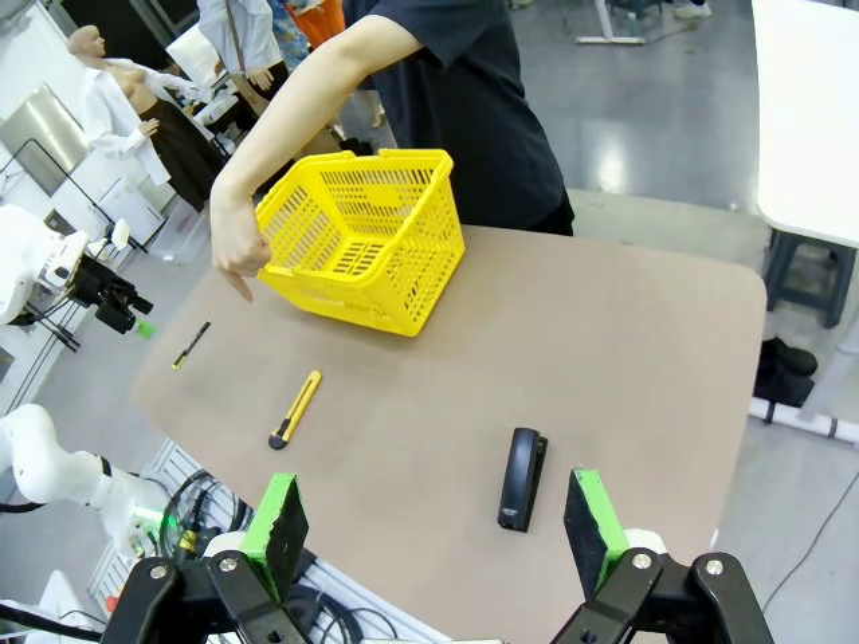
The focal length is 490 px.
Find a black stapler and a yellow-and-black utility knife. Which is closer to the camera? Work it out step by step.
Black stapler: at (520, 479), depth ≈ 52.4 cm
Yellow-and-black utility knife: at (294, 408), depth ≈ 76.4 cm
Depths: 52.4 < 76.4
Answer: black stapler
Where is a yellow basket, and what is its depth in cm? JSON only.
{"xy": [363, 243], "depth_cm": 93.3}
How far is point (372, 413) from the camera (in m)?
0.71
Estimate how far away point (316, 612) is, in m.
0.70
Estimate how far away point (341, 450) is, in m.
0.70
